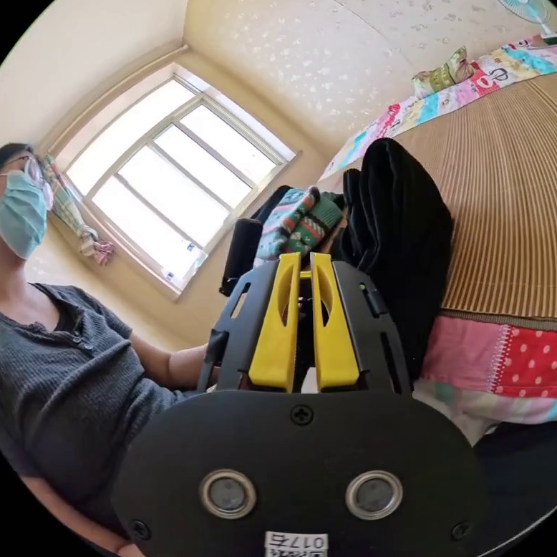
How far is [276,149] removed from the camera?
6.484 ft

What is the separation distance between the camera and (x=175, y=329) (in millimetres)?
1701

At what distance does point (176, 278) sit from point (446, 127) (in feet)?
6.941

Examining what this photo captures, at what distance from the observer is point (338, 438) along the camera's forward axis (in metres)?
0.041

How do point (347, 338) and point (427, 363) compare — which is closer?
point (347, 338)

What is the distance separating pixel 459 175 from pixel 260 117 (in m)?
2.196

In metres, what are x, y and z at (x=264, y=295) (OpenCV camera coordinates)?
(-0.006, 0.008, 0.091)

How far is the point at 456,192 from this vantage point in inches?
10.72

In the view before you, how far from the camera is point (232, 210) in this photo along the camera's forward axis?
1944 millimetres

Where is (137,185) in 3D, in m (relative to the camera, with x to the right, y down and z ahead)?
(-1.475, -0.903, 1.636)

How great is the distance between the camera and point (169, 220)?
1.763m

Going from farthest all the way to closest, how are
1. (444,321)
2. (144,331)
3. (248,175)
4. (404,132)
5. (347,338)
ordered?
(248,175) → (144,331) → (404,132) → (444,321) → (347,338)

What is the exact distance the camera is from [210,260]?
5.814 ft

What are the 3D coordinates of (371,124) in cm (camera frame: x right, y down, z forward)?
(74.6, -127.3, 123.0)

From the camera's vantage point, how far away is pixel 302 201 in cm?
63.7

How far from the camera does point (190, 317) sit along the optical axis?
1.738 m

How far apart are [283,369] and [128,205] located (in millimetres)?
2298

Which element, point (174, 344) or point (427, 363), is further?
point (174, 344)

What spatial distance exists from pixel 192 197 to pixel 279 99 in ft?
4.618

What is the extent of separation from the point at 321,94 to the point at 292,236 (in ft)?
5.695

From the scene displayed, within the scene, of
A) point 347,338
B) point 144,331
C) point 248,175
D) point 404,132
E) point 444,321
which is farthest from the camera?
point 248,175

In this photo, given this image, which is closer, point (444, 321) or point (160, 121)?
point (444, 321)

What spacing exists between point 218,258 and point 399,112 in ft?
6.082
